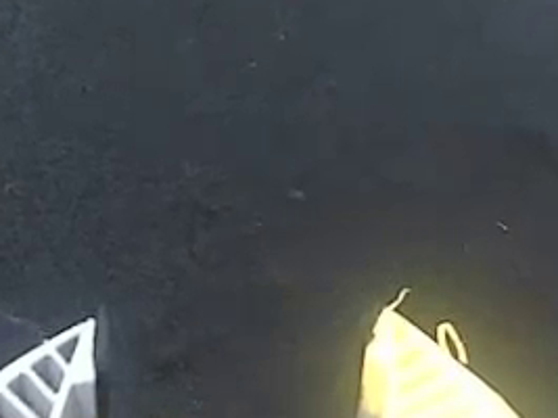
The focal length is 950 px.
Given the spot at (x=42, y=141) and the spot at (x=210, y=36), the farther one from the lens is the spot at (x=210, y=36).
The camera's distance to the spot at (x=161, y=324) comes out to 24.2 cm.
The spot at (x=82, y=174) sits 26.8 cm from the camera.
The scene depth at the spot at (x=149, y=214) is 26.5 cm.
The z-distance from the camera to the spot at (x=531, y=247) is 29.6 cm.
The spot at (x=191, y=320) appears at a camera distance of 24.5 cm.
